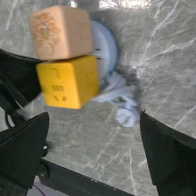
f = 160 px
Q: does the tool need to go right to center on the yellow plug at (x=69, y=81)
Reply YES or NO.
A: NO
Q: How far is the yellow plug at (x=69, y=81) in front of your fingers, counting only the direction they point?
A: about 5.6 cm
